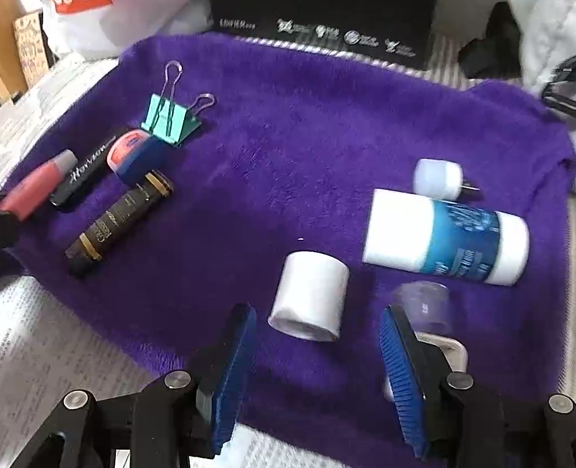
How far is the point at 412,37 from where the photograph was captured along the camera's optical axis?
23.7 cm

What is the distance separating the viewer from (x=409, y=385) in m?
0.080

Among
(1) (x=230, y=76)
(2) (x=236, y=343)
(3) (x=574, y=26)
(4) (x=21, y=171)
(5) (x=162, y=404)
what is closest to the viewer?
(5) (x=162, y=404)

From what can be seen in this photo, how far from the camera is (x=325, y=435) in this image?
0.105 metres

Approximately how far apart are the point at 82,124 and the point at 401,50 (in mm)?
262

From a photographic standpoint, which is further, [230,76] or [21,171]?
[230,76]

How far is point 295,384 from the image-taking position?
145mm

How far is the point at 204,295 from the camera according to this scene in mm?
170

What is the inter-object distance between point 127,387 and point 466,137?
242mm

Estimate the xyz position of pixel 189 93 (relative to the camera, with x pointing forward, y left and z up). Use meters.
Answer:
(0.252, 0.079, 0.109)

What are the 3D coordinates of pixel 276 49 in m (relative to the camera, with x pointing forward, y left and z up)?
(0.223, 0.010, 0.130)

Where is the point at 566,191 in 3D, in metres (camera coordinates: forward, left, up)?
(0.147, -0.153, 0.023)

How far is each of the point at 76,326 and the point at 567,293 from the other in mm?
254

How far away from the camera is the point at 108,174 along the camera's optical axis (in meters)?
0.218

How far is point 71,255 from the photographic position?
0.177 m

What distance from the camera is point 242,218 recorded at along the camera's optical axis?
191mm

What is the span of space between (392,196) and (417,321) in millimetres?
56

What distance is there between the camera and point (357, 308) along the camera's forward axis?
0.525 feet

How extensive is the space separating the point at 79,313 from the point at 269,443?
0.339 ft

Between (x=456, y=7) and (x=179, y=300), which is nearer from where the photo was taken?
(x=179, y=300)

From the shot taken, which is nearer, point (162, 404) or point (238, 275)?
point (162, 404)

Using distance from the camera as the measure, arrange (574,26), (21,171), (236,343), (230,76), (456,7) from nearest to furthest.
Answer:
(236,343)
(574,26)
(21,171)
(230,76)
(456,7)

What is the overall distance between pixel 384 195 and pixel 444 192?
0.045m
